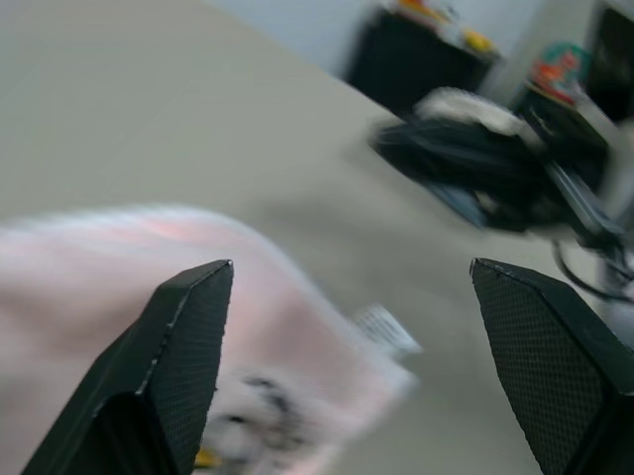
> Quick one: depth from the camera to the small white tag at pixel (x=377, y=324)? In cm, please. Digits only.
23.3
